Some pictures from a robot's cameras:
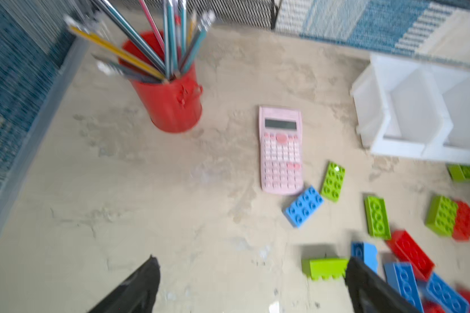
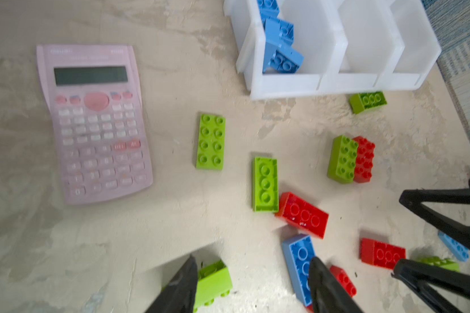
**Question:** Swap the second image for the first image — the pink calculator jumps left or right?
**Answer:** Right

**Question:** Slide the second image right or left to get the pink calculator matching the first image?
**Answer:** Right

